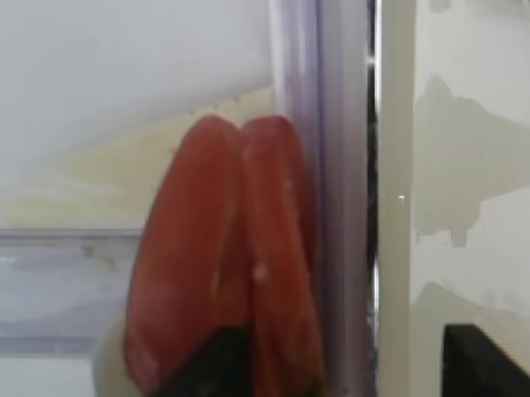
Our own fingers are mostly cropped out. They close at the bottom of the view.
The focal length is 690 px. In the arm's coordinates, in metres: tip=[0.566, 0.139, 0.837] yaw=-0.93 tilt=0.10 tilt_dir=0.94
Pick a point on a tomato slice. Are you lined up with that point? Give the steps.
Tomato slice: pixel (279, 221)
Spot straight below the gripper: (350, 266)
Error right in the picture ≈ -0.011 m
Error up in the picture ≈ 0.028 m
Picture right, in the arm's axes = (cos(yaw), sin(yaw)) = (cos(-0.93), sin(-0.93)) = (0.598, -0.802)
Picture up, in the arm's axes = (-sin(yaw), cos(yaw)) = (0.802, 0.598)
Move = error right × picture right + error up × picture up = -0.011 × (0.598, -0.802) + 0.028 × (0.802, 0.598) = (0.016, 0.026) m
Target = tip + move = (0.566, 0.139) + (0.016, 0.026) = (0.582, 0.165) m
Length of the move = √(0.016² + 0.026²) = 0.031 m
Lined up (within 0.02 m)? 0.031 ≥ 0.02, so no
